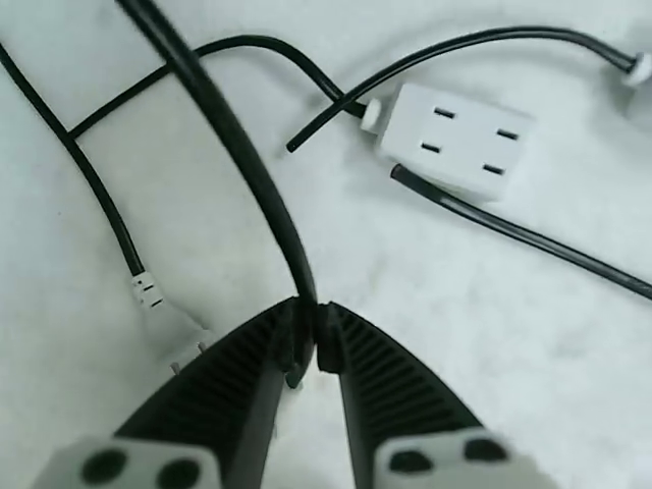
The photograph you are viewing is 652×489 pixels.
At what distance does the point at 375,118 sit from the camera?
0.549 feet

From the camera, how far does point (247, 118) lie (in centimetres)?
18.5

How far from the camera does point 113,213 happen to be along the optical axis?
7.48 inches

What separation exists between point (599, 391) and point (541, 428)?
2.7cm

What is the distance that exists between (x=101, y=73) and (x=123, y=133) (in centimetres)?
2.5

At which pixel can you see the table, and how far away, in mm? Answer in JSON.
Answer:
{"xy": [337, 255], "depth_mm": 188}

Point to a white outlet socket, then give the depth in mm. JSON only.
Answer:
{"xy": [453, 139], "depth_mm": 158}

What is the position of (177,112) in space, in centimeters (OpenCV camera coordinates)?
(-5.8, -5.1, 18.8)

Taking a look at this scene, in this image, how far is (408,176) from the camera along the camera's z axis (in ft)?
0.531

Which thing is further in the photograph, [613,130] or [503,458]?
[613,130]

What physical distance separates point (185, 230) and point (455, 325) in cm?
11.8

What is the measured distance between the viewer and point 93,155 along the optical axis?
195mm

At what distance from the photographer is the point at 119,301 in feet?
0.682

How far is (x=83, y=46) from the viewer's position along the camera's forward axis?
188 millimetres

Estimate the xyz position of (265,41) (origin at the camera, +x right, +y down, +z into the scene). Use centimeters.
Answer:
(-2.1, -7.4, 17.4)

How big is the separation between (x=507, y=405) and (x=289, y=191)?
125mm

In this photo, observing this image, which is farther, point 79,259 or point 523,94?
point 79,259

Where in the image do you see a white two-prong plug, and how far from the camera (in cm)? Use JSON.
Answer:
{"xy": [168, 327], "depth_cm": 18.7}

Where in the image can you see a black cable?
(245, 164)

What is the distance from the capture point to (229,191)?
0.190 m

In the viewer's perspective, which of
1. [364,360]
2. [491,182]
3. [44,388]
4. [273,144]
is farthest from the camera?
[44,388]
